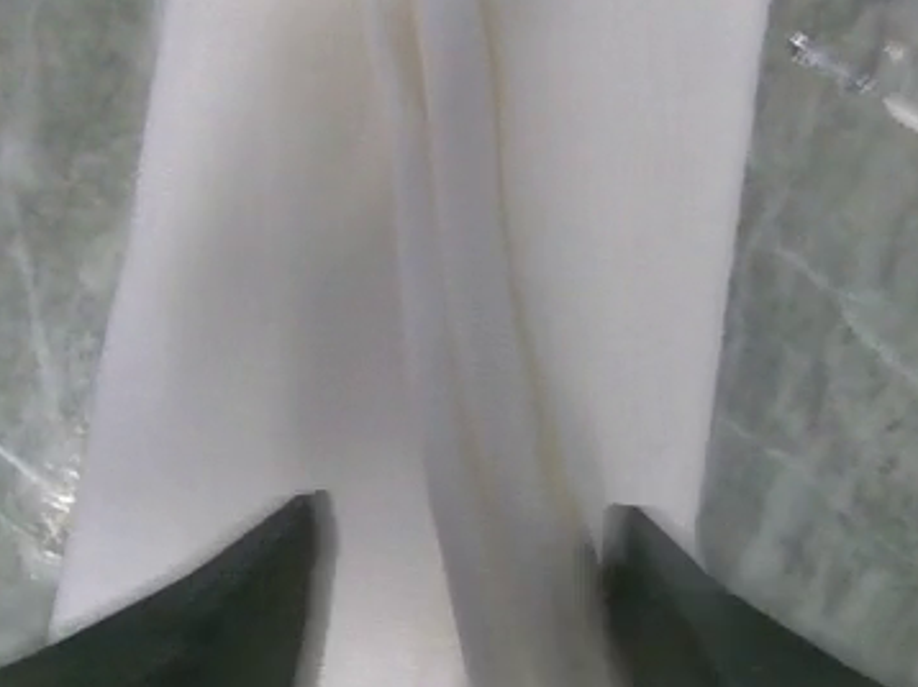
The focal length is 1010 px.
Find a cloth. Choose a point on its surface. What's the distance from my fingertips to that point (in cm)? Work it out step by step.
Where the fingertips would meet: at (466, 525), depth ≈ 14.9 cm
Cloth: at (421, 290), depth ≈ 16.4 cm
Ahead = object depth − fingertip depth = 16.4 − 14.9 = 1.5 cm
Right of the fingertips ≈ -0.8 cm
Down from the fingertips ≈ -3.7 cm
Total distance = √(ahead² + right² + down²) = √(1.5² + (-0.8)² + (-3.7)²) = 4.1 cm
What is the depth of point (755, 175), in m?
0.185
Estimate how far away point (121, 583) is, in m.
0.186
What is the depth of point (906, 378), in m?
0.199
